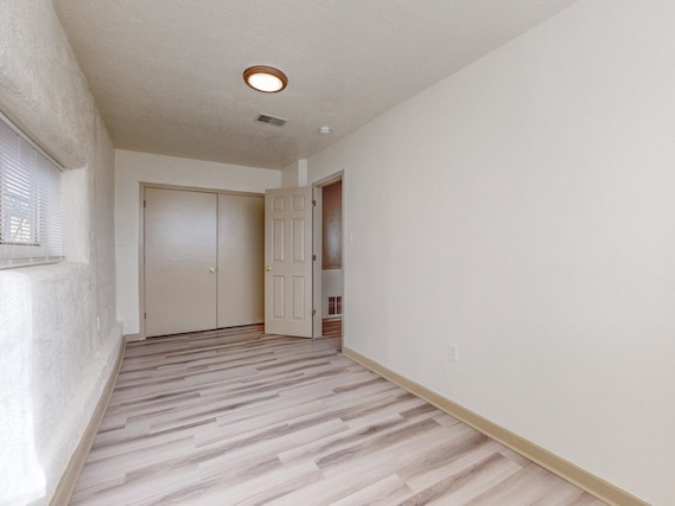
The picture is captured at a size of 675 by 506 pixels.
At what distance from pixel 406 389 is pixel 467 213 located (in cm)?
154

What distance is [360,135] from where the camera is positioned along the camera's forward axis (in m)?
3.22

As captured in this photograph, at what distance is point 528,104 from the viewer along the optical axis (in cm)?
179

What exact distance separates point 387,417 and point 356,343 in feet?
3.79

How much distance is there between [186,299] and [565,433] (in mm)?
4283

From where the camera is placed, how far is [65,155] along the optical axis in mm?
1910

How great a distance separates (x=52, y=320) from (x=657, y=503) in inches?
113

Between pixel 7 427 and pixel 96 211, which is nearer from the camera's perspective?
pixel 7 427

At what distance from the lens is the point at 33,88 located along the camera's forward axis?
127 cm

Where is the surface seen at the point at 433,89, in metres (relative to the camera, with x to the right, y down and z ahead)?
(0.74, -1.26, 2.38)

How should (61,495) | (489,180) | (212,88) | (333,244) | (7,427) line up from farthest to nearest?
(333,244) → (212,88) → (489,180) → (61,495) → (7,427)

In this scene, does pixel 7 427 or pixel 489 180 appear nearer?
pixel 7 427

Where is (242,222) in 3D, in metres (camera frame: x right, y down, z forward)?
(-1.45, -0.47, 4.72)

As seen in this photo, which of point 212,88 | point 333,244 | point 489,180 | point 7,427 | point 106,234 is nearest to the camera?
point 7,427

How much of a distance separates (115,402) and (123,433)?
1.68ft

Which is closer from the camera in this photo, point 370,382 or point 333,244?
point 370,382

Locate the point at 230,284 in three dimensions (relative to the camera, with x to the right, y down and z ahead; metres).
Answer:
(-1.61, 0.48, 4.64)

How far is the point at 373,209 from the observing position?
3.04 meters

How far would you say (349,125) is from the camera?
123 inches

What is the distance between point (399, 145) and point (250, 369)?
254cm

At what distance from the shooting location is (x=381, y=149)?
2.93 meters

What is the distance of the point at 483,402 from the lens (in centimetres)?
203

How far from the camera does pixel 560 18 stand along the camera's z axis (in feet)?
5.38
